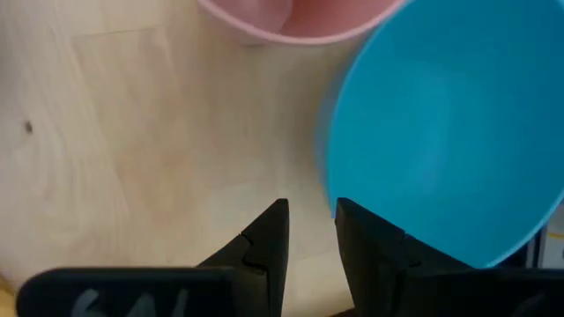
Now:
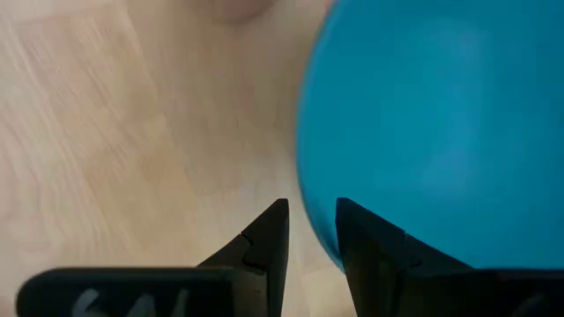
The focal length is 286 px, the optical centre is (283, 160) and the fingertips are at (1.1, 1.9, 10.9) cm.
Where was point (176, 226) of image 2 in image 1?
[189, 215]
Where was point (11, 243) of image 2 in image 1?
[46, 224]
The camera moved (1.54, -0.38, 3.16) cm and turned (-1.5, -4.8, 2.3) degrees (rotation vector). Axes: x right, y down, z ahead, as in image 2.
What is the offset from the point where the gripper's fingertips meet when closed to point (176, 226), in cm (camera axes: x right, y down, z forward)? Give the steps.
In image 1: (189, 215)
Lens distortion: small
Without the rotation = (189, 215) rotated by (1.5, 4.8, -2.3) degrees = (217, 209)
Shift in x = 217 - 176 = 41 px
Pixels from centre = 217 - 283 = -66 px
Depth = (focal length × move right - pixels from centre × move ahead) / shift = (286 × 1.54 - (-66) × 3.16) / 41 = (440.44 - (-208.56)) / 41 = 649 / 41 = 15.8 cm
Right of the camera = (x - centre x) × depth / focal length = (176 - 283) × 15.8 / 286 = -5.9 cm
Down from the camera = (y - centre y) × depth / focal length = (226 - 160) × 15.8 / 286 = 3.6 cm
From the fingertips = (right, down, depth) - fingertips = (-5.9, 3.6, 15.8) - (1.1, 1.9, 10.9) = (-7.0, 1.7, 4.9) cm
Between the fingers? no
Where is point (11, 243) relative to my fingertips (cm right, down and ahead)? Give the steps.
In image 1: (46, 224)
Lens distortion: small
Without the rotation = (46, 224) rotated by (1.5, 4.8, -2.3) degrees = (87, 221)
Shift in x = 87 - 11 = 76 px
Pixels from centre = 87 - 283 = -196 px
Depth = (focal length × move right - pixels from centre × move ahead) / shift = (286 × 1.54 - (-196) × 3.16) / 76 = (440.44 - (-619.36)) / 76 = 1059.8 / 76 = 13.9 cm
Right of the camera ≈ -13.4 cm
Down from the camera ≈ 4.1 cm
From the fingertips = (right, down, depth) - fingertips = (-13.4, 4.1, 13.9) - (1.1, 1.9, 10.9) = (-14.5, 2.2, 3.0) cm
Between the fingers? no
